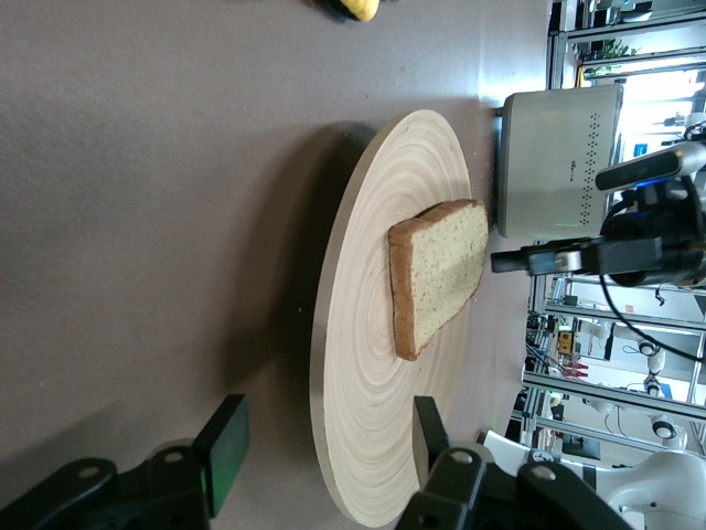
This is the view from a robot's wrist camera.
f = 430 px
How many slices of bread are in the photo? There is one slice of bread.
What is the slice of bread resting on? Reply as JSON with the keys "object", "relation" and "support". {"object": "slice of bread", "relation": "on", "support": "round wooden board"}
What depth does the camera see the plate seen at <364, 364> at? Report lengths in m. about 0.292 metres
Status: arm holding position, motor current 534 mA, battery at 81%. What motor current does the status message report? The motor current is reported as 534 mA.
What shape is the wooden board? Round and flat
